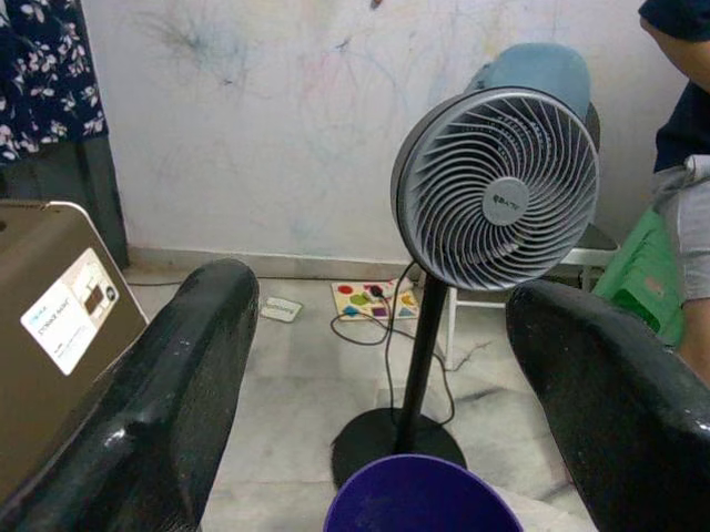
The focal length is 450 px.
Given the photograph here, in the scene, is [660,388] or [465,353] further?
[465,353]

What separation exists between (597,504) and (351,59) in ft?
4.322

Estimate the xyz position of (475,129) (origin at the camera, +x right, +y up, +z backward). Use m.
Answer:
(0.138, 0.162, -0.526)

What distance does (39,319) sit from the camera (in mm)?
298

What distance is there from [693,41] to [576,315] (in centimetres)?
96.2

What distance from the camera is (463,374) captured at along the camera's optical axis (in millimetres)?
1238

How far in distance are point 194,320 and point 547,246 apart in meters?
0.589

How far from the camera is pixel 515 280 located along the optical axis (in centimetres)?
60.1

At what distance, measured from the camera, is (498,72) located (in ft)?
3.946

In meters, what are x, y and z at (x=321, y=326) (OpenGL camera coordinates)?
(-0.109, -0.176, -1.344)

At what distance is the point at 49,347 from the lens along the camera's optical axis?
0.301 metres

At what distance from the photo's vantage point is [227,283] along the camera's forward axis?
85 millimetres

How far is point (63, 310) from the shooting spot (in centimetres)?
32.1

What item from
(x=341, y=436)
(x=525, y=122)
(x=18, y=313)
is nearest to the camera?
(x=18, y=313)

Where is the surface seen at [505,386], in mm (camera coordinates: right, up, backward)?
(399, -322, -1220)

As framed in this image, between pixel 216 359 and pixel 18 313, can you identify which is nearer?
pixel 216 359

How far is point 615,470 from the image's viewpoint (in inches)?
2.65

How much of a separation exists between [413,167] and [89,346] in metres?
0.375

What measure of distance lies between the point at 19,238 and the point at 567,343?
14.34 inches

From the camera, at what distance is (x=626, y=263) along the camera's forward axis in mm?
1047

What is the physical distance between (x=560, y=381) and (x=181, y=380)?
65 millimetres

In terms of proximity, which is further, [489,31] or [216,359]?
[489,31]

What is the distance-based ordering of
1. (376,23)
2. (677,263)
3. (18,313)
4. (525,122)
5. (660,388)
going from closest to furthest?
1. (660,388)
2. (18,313)
3. (525,122)
4. (677,263)
5. (376,23)
